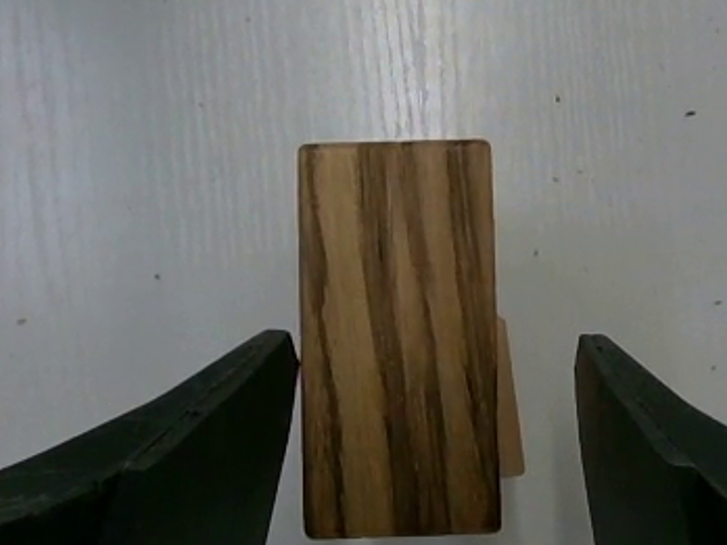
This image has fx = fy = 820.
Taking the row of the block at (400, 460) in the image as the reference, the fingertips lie above it.
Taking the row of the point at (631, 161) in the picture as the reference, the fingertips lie below it.
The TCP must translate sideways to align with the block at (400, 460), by 0.003 meters to the left.
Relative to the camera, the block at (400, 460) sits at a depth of 0.122 meters.
